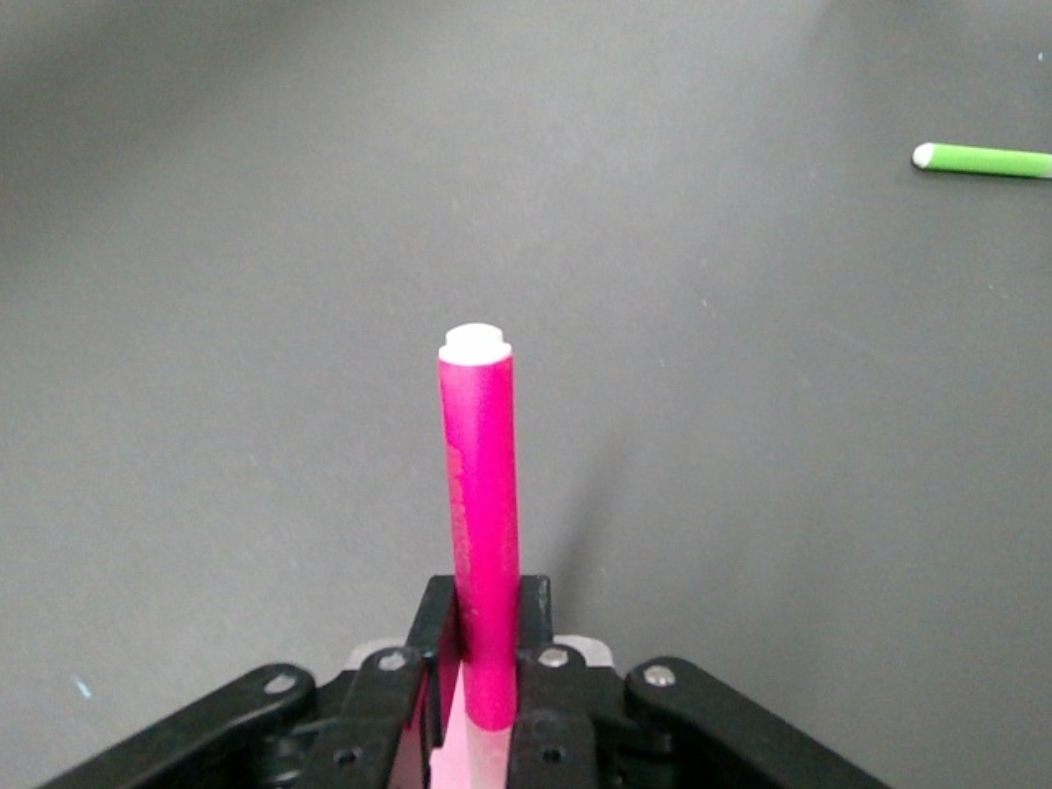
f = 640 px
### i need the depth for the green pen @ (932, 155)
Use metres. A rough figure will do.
About 0.43 metres from the camera.

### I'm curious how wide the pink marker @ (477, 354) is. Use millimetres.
About 14 millimetres across.

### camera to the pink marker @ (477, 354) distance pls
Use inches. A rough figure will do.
That's 5 inches.

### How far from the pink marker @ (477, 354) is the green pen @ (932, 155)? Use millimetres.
Around 446 millimetres, point to point.

